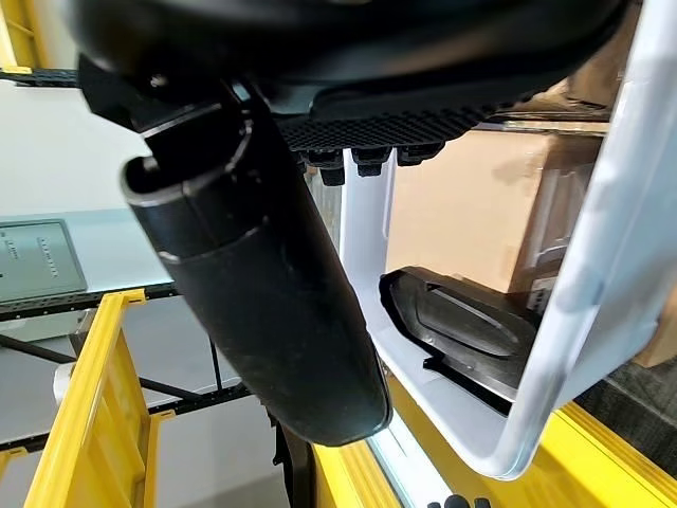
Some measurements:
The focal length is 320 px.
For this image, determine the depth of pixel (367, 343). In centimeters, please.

7.7 centimeters or so.

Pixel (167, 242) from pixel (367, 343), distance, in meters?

It's about 0.049 meters.

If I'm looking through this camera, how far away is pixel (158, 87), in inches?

The depth is 1.8 inches.

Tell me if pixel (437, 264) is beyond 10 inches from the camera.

Yes

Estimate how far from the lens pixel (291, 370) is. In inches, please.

Close to 2.7 inches.

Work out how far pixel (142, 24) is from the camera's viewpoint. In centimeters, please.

That's 4.1 centimeters.

